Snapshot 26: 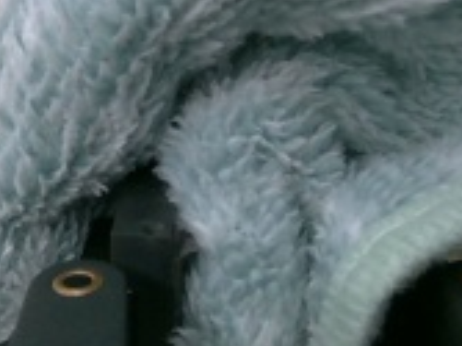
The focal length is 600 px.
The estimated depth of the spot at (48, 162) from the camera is 7.7 cm.
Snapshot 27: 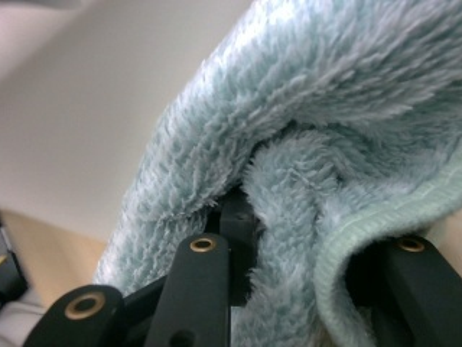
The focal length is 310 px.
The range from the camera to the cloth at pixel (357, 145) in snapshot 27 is 7.0 cm.
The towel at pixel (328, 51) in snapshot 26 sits 7.5 cm from the camera.
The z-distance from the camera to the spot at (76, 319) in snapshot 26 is 6.4 cm.
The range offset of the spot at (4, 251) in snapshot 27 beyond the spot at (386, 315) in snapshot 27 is 113.0 cm.
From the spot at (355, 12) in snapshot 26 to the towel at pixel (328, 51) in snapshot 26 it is 0.8 cm.
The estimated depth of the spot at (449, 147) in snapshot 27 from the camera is 6.0 cm.
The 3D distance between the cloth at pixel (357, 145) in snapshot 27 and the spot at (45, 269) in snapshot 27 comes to 26.0 cm.
